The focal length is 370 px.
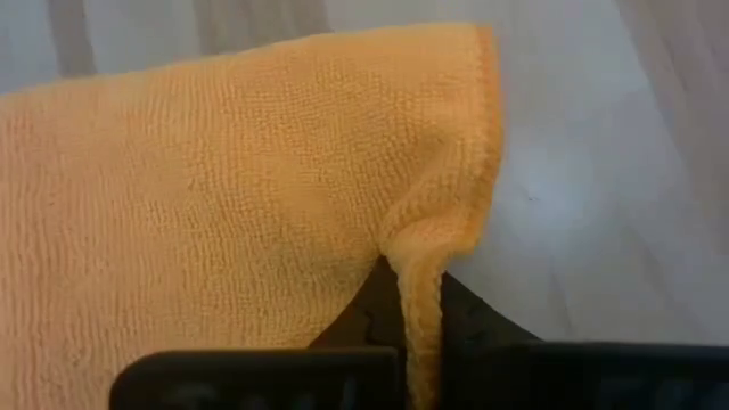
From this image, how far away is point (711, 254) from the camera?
0.09 metres

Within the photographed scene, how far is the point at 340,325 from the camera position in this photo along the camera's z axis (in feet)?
0.21

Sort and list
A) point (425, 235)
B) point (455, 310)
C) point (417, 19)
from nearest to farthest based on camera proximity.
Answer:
point (455, 310)
point (425, 235)
point (417, 19)

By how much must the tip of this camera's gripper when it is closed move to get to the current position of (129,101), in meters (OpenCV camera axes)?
(-0.082, -0.050, 0.002)

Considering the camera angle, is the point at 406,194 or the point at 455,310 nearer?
the point at 455,310

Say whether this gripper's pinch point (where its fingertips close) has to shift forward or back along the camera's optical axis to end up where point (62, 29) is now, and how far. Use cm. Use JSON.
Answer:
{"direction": "forward", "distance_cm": 2.1}

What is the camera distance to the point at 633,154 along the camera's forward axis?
9.9cm

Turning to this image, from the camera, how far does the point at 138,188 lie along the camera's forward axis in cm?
10.7

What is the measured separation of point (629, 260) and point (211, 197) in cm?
11.4

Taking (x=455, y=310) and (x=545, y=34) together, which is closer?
(x=455, y=310)

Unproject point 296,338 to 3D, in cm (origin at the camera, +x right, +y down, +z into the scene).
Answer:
(-1.9, 3.6, 10.1)

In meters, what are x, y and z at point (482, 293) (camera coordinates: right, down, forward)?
(0.032, 0.024, 0.102)

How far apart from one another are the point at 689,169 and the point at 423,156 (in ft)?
0.23

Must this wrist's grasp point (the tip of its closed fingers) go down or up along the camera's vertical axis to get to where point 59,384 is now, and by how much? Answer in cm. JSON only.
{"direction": "down", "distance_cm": 3.1}

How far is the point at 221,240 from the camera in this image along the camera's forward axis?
0.10 metres

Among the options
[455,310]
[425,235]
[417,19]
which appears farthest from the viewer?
[417,19]

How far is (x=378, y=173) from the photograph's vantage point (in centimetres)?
9.9

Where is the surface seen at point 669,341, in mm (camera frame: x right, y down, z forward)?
(78, 34, 94)

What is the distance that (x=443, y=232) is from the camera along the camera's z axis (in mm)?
91

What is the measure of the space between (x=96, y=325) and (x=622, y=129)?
156 mm

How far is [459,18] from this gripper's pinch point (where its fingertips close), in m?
0.08

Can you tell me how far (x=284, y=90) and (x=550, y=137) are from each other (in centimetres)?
7.6

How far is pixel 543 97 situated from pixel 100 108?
132 millimetres

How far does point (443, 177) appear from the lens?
0.09 meters

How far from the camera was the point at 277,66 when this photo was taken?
0.349ft

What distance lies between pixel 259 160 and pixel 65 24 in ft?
0.32

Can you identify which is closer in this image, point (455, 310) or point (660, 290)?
point (455, 310)
